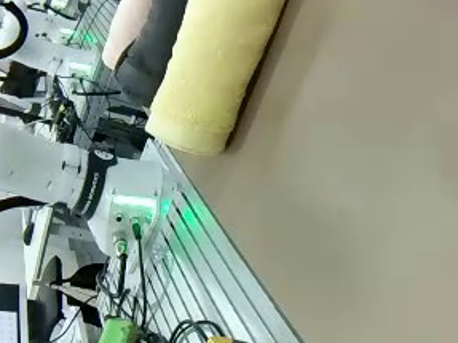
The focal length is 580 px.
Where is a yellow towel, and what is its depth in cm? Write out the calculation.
Pixel: (221, 34)
Opposite edges: (182, 21), (263, 55)
Span in pixels = √((263 − 182)² + (55 − 21)²) = 88 px
True span ≈ 7.8 cm
Depth = focal length × true span / span in pixels = 580 × 7.8 / 88 = 51.4 cm
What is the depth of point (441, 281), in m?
0.294
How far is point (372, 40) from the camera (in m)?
0.389
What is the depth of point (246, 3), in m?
0.472
